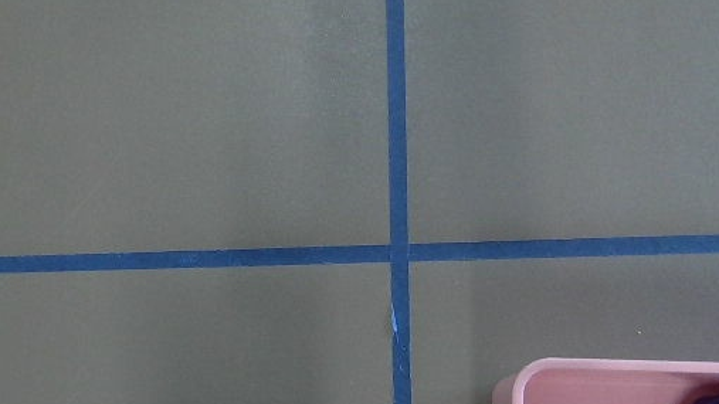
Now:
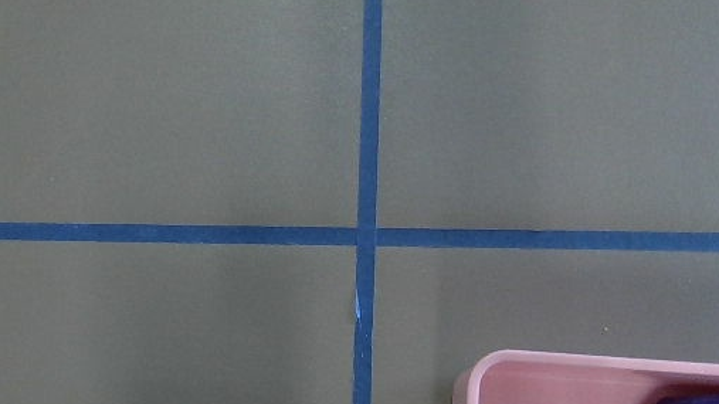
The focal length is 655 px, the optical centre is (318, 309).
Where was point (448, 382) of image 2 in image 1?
[486, 390]
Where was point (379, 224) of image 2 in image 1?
[411, 240]
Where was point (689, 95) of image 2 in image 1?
[709, 101]
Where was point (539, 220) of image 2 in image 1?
[567, 229]
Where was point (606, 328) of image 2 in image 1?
[639, 331]
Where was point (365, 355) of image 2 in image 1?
[403, 367]
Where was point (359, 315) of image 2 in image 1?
[396, 329]
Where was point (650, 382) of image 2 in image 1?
[685, 382]
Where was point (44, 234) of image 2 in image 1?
[90, 265]
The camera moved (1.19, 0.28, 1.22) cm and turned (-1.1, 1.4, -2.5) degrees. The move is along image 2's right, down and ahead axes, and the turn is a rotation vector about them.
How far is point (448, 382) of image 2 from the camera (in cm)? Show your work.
Match in image 1: (486, 390)
Lens distortion: small
Corrected for the turn = (486, 390) rotated by (1.1, -1.4, 2.5) degrees = (465, 384)
Shift in x = 465 − 448 = 17 px
Pixels from centre = 465 − 318 = 147 px
Depth = (focal length × move right − pixels from centre × move ahead) ÷ shift = (655 × 1.19 − 147 × 1.22) ÷ 17 = (779.45 − 179.34) ÷ 17 = 600.11 ÷ 17 = 35.3 cm
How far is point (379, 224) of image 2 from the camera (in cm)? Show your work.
Match in image 1: (411, 240)
Lens distortion: small
Corrected for the turn = (411, 240) rotated by (1.1, -1.4, 2.5) degrees = (398, 231)
Shift in x = 398 − 379 = 19 px
Pixels from centre = 398 − 318 = 80 px
Depth = (focal length × move right − pixels from centre × move ahead) ÷ shift = (655 × 1.19 − 80 × 1.22) ÷ 19 = (779.45 − 97.6) ÷ 19 = 681.85 ÷ 19 = 35.9 cm
